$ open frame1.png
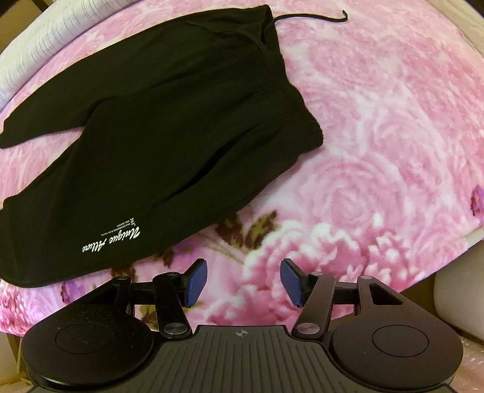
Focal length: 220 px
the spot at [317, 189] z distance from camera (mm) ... 233
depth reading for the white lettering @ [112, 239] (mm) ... 248
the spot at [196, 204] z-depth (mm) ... 239
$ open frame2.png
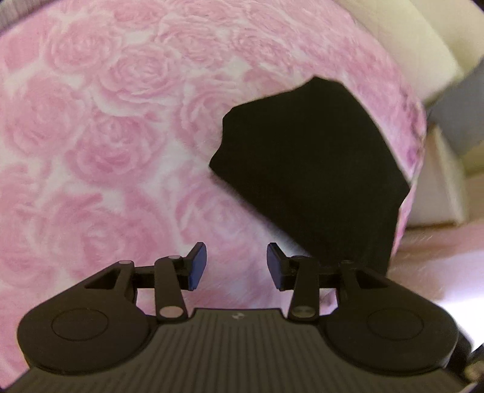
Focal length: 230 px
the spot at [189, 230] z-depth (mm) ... 227
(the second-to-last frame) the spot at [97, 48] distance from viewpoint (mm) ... 375
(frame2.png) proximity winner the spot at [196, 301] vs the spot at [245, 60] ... spot at [196, 301]
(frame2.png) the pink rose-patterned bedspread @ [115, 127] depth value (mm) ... 227
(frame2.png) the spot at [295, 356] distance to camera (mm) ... 44
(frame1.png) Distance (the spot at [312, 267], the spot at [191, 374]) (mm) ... 198
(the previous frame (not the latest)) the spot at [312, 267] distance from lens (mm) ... 220
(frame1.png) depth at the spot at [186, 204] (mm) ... 241
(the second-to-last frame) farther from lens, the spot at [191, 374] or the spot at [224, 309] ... spot at [224, 309]
